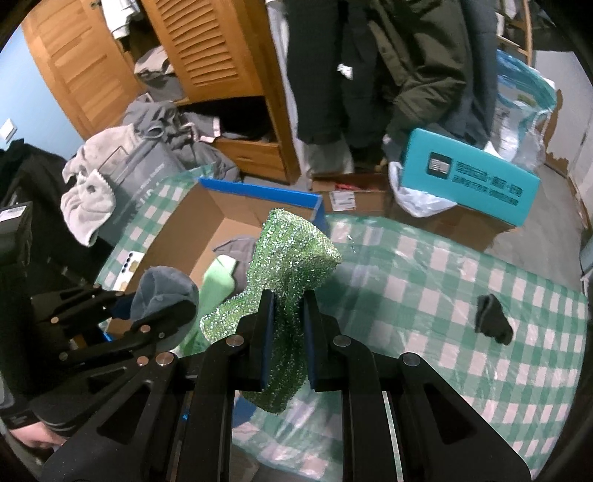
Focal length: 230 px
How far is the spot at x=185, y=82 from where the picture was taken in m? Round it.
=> 0.67
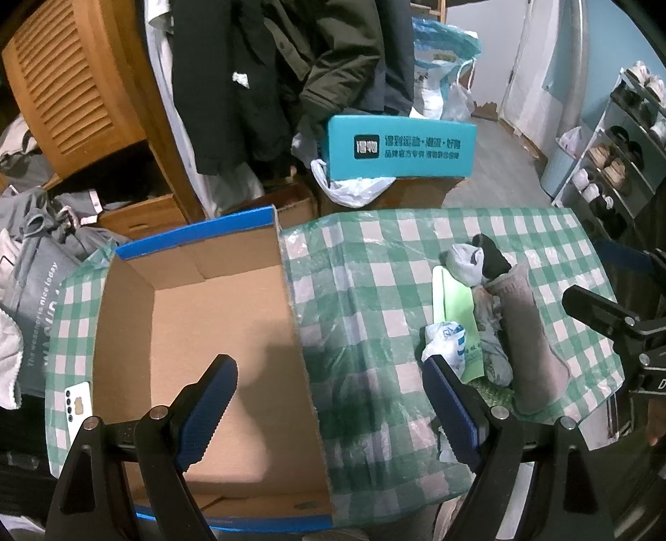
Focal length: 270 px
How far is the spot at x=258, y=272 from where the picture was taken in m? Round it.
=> 0.37
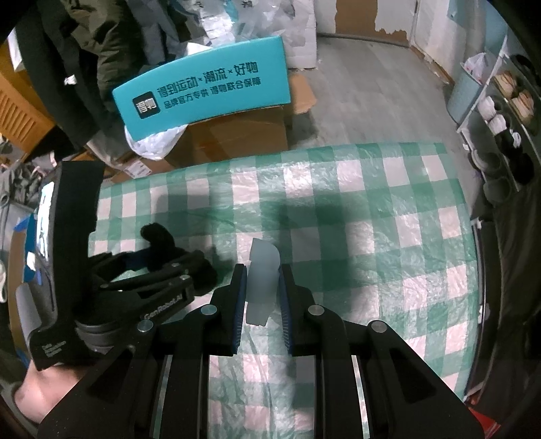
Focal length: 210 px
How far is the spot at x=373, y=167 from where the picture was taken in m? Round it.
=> 0.21
